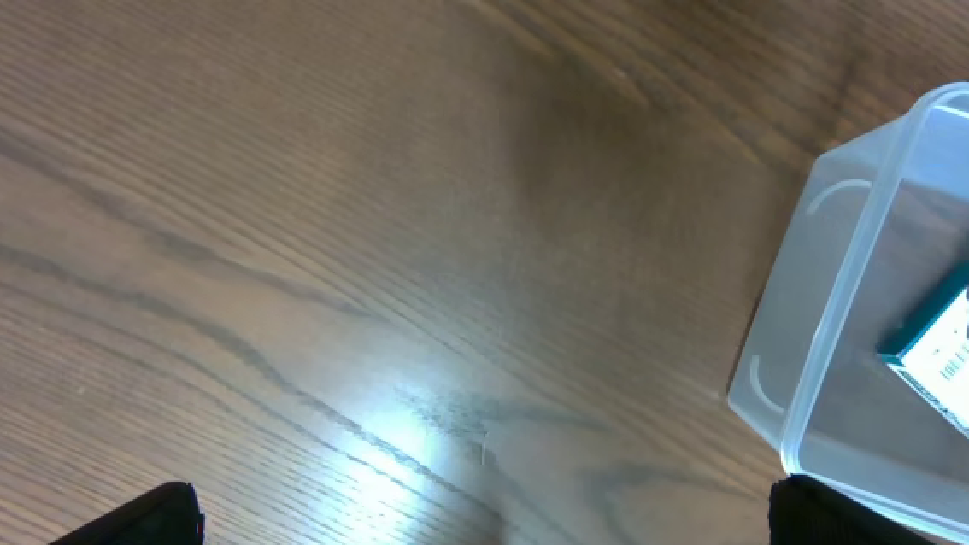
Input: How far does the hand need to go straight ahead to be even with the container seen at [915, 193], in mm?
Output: 252 mm.
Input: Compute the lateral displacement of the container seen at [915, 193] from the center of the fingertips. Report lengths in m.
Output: 0.24 m right.
